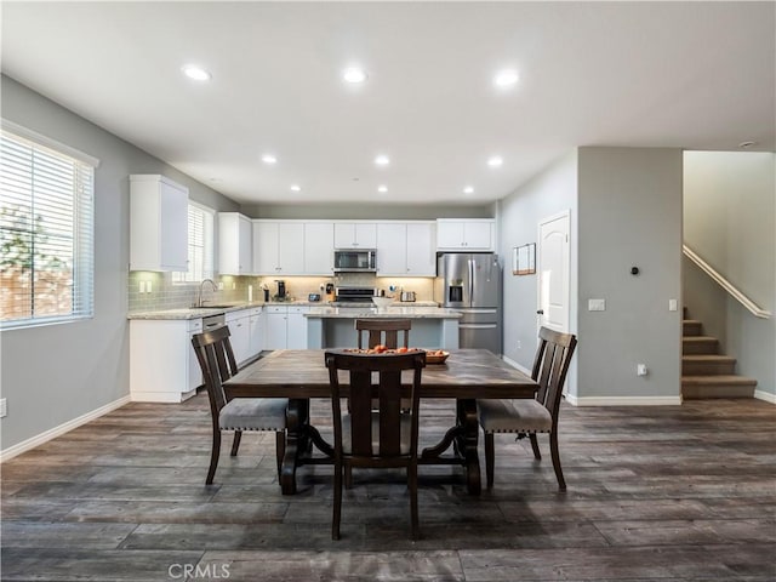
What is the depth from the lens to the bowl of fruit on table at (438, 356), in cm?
268.6
